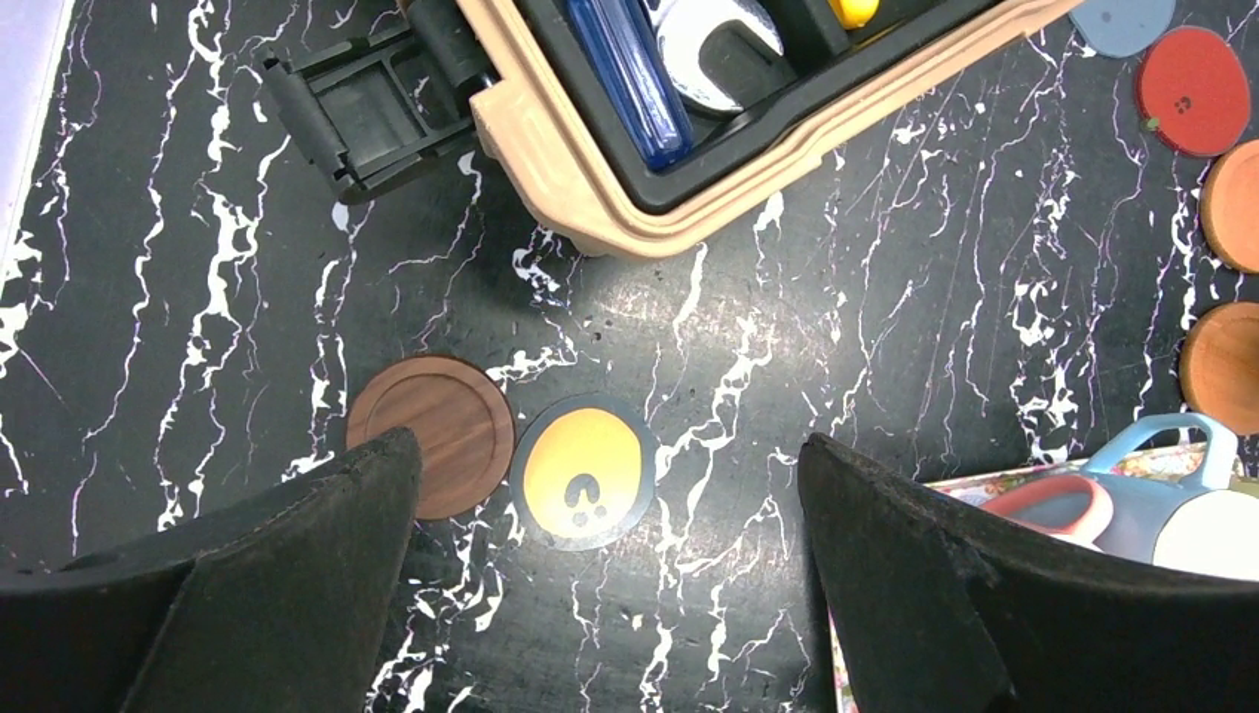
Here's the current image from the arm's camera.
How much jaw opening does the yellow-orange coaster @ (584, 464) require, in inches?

Looks like 3.2 in.

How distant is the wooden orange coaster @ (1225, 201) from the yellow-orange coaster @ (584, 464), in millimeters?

Straight line: 457 mm.

